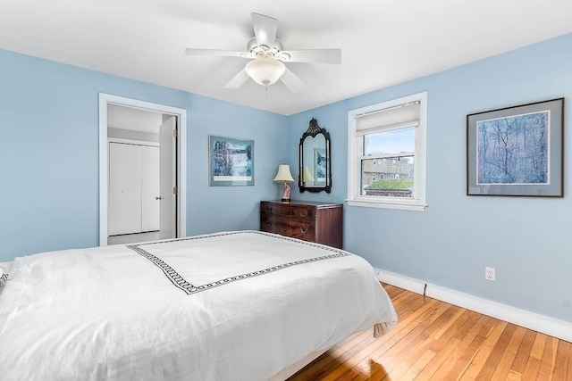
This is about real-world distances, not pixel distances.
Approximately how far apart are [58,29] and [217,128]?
185 cm

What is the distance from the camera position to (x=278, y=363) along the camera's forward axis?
118cm

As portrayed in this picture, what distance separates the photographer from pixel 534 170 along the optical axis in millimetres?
2191

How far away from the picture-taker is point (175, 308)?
103 centimetres

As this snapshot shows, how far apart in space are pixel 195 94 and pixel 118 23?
150 cm

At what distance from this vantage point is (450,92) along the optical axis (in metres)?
2.67

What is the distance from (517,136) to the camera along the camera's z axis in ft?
7.43

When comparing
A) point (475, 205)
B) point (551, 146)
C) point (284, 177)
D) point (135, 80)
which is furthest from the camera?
point (284, 177)

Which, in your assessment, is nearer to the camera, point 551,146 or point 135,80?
point 551,146

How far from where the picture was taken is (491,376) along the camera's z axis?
164cm

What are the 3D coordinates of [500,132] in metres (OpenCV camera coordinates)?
(1.85, -0.50, 2.35)

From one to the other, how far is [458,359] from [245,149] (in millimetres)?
3268

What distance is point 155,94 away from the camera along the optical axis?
3152mm

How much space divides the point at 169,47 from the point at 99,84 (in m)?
1.05

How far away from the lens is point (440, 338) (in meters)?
2.05

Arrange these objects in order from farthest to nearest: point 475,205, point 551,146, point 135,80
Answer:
point 135,80, point 475,205, point 551,146

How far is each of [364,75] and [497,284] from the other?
2310mm

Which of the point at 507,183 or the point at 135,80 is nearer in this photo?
the point at 507,183

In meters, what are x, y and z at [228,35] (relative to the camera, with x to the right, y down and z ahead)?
(-0.44, -1.19, 2.08)

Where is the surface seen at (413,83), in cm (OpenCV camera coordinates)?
(138, -116, 295)

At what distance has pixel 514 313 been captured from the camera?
228 centimetres

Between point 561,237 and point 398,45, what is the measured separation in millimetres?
1965
